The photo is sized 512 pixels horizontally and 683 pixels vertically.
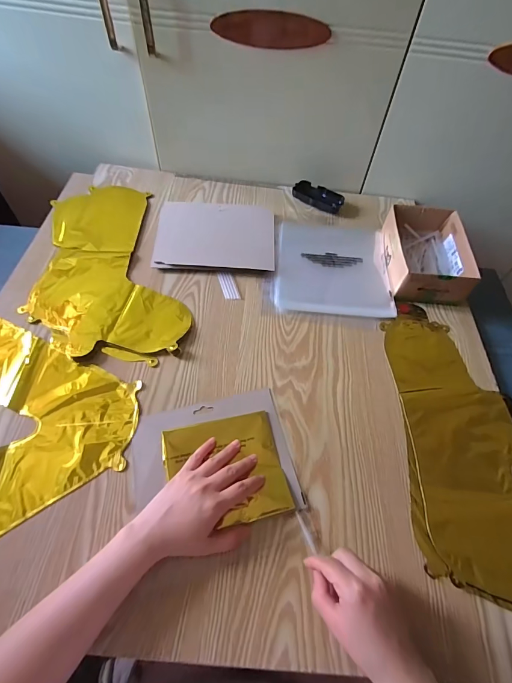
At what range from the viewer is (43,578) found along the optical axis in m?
0.386

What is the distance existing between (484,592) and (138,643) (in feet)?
1.231

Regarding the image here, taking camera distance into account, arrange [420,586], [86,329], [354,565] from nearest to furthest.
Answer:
[354,565] < [420,586] < [86,329]

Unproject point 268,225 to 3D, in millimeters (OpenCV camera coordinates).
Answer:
(24, -230, 681)

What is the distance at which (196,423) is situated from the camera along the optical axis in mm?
471

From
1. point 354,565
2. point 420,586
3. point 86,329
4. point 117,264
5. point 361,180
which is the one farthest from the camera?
point 361,180

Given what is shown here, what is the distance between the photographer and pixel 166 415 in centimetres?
48.4

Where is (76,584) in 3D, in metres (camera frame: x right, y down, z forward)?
(-0.168, 0.228, 0.340)

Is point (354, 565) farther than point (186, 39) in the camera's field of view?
No

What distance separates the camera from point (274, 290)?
617 millimetres

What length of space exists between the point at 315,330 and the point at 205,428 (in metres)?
0.237

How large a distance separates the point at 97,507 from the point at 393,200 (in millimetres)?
817

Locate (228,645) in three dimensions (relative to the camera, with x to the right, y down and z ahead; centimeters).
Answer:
(-2.8, 30.5, 36.3)

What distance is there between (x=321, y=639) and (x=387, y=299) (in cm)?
48.0

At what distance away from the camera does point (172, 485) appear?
0.412 metres

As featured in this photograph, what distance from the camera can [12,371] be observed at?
50.5 cm

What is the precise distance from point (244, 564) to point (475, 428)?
1.184ft

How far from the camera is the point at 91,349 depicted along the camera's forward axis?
0.528m

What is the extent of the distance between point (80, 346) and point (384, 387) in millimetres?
460

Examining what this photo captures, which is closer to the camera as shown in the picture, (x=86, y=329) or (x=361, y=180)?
(x=86, y=329)

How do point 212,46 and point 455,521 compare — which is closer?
point 455,521

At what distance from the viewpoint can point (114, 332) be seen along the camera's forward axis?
548 mm

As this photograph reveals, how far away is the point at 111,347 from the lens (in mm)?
537
